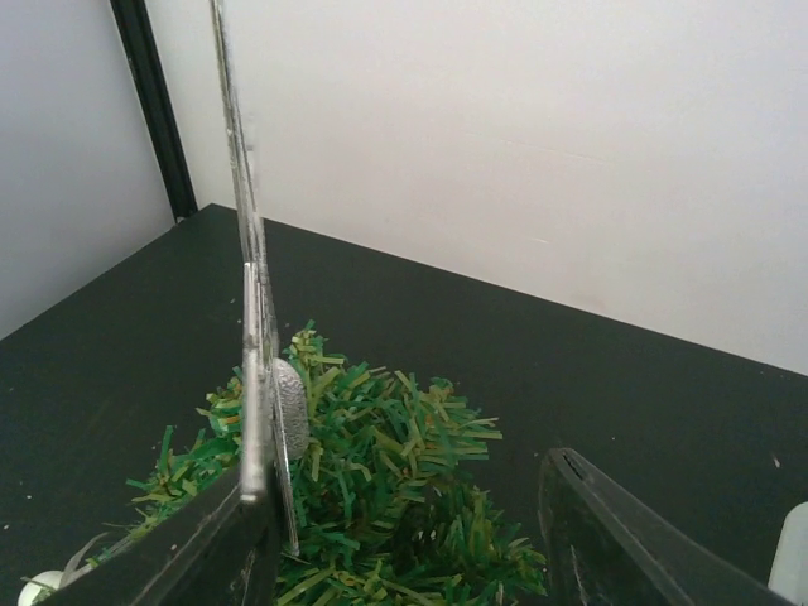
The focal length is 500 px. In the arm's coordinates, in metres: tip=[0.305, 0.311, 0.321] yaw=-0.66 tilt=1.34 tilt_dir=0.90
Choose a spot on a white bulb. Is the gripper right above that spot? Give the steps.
White bulb: at (52, 577)
Where the gripper would land: below the image
Gap right in the image ~ -0.121 m
Gap up in the image ~ 0.017 m
Image right, in the arm's axes = (cos(yaw), sin(yaw)) = (cos(-0.66), sin(-0.66)) = (0.790, -0.613)
Image up, in the arm's axes = (-sin(yaw), cos(yaw)) = (0.613, 0.790)
Move = gap right * image right + gap up * image up = -0.121 * (0.790, -0.613) + 0.017 * (0.613, 0.790) = (-0.085, 0.088) m
Target = tip + move = (0.305, 0.311) + (-0.085, 0.088) = (0.220, 0.399) m
Length of the move = sqrt((-0.085)**2 + 0.088**2) = 0.122 m
Lined up (within 0.02 m)? 0.122 >= 0.02, so no
